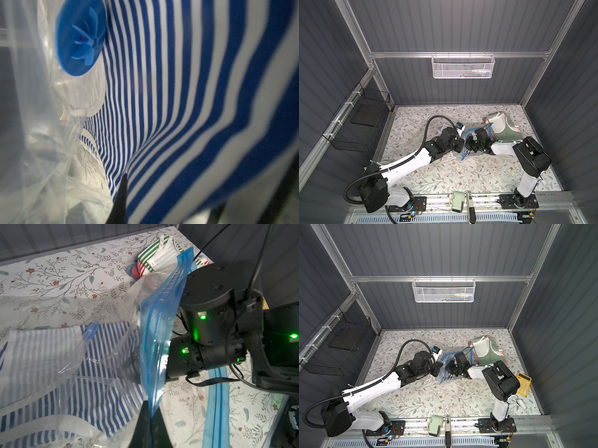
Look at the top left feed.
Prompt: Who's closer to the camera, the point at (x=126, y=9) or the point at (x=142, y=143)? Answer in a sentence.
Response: Of the point at (x=126, y=9) and the point at (x=142, y=143), the lower depth value goes to the point at (x=126, y=9).

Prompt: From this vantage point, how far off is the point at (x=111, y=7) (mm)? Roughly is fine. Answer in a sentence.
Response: The camera is separated from the point at (x=111, y=7) by 91 millimeters.

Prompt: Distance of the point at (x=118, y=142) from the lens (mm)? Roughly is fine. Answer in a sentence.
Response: The range from the camera to the point at (x=118, y=142) is 155 millimeters.

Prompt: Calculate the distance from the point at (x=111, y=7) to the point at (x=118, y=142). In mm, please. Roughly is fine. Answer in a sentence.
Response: Measured in 3D, the distance from the point at (x=111, y=7) to the point at (x=118, y=142) is 127 millimeters.

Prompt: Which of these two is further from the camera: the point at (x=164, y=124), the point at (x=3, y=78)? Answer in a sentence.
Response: Between the point at (x=164, y=124) and the point at (x=3, y=78), the object deeper in the scene is the point at (x=3, y=78).

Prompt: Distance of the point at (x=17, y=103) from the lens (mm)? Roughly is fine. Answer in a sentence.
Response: The distance from the camera to the point at (x=17, y=103) comes out to 440 millimeters.

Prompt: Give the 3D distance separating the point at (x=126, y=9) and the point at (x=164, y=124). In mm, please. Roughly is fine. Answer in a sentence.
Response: The real-world distance between the point at (x=126, y=9) and the point at (x=164, y=124) is approximately 80 millimeters.

